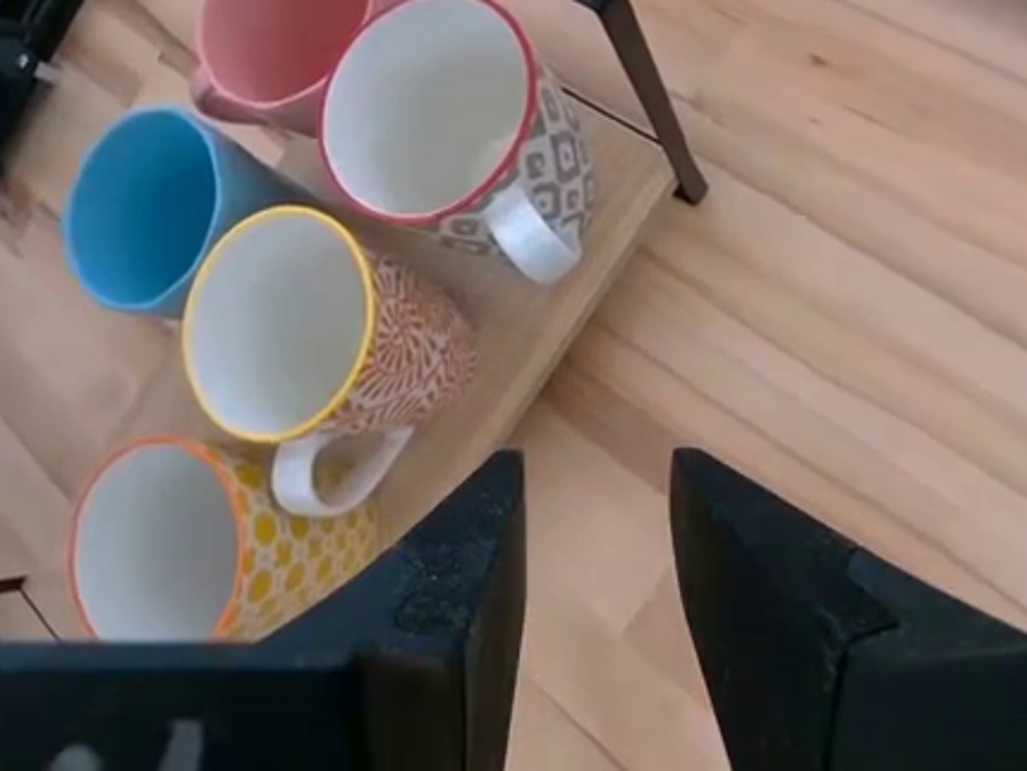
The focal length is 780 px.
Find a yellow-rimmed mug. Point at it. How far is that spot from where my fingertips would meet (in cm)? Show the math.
Where the fingertips would meet: pixel (610, 478), depth ~ 10.9 cm
Yellow-rimmed mug: pixel (329, 341), depth ~ 28.5 cm
Ahead = object depth - fingertip depth = 28.5 - 10.9 = 17.6 cm
Right of the fingertips ~ -8.6 cm
Down from the fingertips ~ -2.0 cm
Distance = sqrt(ahead**2 + right**2 + down**2) = sqrt(17.6**2 + (-8.6)**2 + (-2.0)**2) = 19.7 cm
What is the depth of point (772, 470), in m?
0.35
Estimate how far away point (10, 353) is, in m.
0.56
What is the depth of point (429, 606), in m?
0.06
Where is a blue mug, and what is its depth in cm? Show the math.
Pixel: (173, 183)
Edges: (80, 280), (233, 142)
Size in pixels = sqrt((233 - 80)**2 + (280 - 142)**2) = 206 px
True size ~ 9.3 cm
Depth = focal length * true size / size in pixels = 780 * 9.3 / 206 = 35.2 cm
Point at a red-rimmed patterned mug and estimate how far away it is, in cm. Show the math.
Pixel: (451, 123)
Edges: (336, 69), (592, 170)
Size in pixels = sqrt((592 - 336)**2 + (170 - 69)**2) = 275 px
True size ~ 10.5 cm
Depth = focal length * true size / size in pixels = 780 * 10.5 / 275 = 29.8 cm
